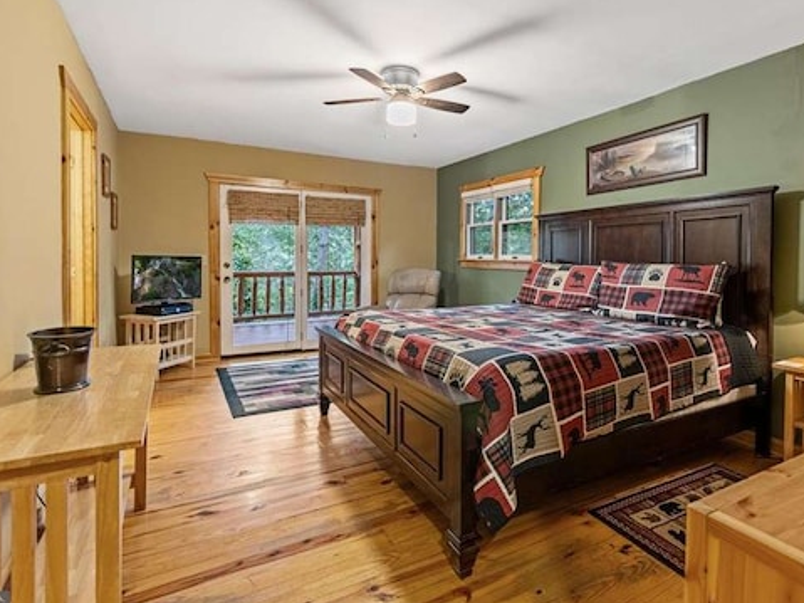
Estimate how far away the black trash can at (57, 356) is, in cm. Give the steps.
Edge pixels: (61, 326), (61, 393)
Actual size ≈ 20.4 cm
Size in pixels = 393 - 326 = 67 px
Focal length ≈ 460 px
Distance from the camera = focal length · actual size / size in pixels = 460 · 20.4 / 67 = 140.1 cm
